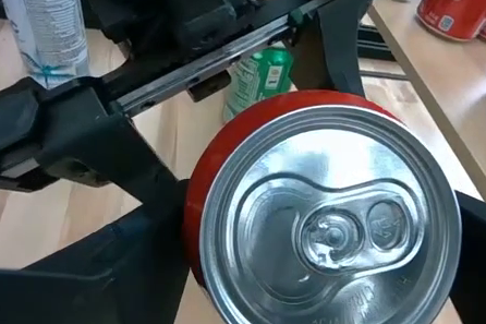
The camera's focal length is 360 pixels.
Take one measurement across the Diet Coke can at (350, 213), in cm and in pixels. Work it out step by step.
Actual size ≈ 6.2 cm
Edge pixels: (184, 213), (459, 213)
Size in the image = 459 − 184 = 275 px
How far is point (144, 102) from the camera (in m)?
0.134
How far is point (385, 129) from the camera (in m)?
0.077
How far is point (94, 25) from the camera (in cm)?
45.2
